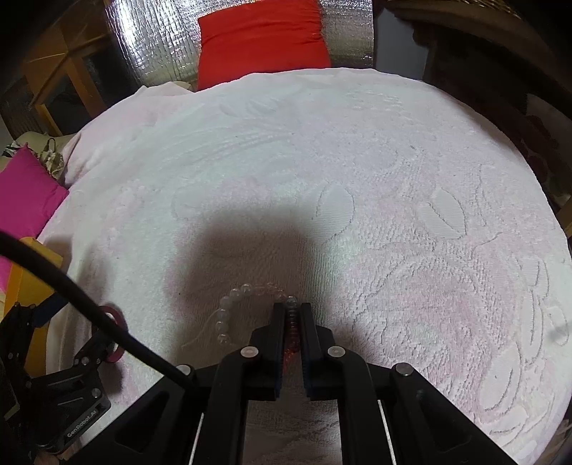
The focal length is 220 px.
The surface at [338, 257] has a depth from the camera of 13.8 centimeters.
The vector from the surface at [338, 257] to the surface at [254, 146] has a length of 14.7 centimeters.
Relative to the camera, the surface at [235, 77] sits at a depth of 45.9 centimeters.
